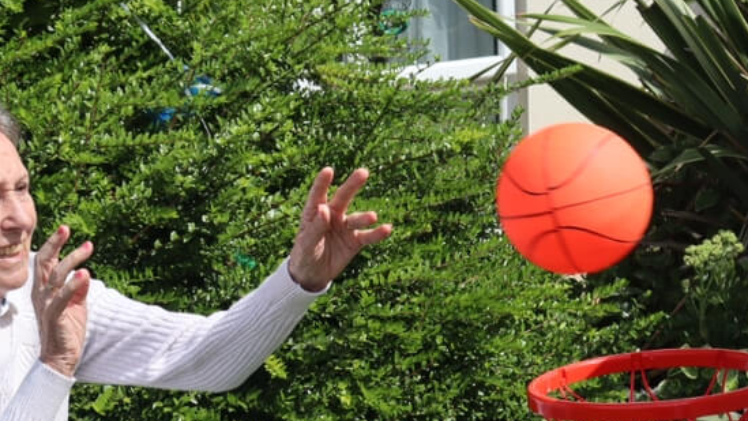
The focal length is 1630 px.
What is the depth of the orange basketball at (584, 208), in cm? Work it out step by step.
Endpoints: (496, 199), (653, 199)
Actual size ≈ 24.9 cm
Size in the image = 653 - 496 = 157 px
Depth = focal length · actual size / size in the image = 1630 · 24.9 / 157 = 258.5 cm
